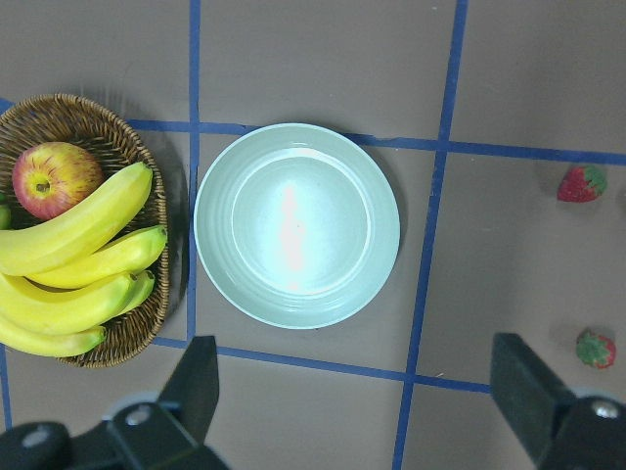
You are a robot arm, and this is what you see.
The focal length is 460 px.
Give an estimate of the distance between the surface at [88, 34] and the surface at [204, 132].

approximately 0.147 m

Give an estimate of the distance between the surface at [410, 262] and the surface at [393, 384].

approximately 0.132 m

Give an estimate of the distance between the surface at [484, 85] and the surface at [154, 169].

approximately 0.305 m

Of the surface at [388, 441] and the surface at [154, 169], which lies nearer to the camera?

the surface at [154, 169]

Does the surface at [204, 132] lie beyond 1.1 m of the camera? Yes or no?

no

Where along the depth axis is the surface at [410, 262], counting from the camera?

approximately 0.444 m

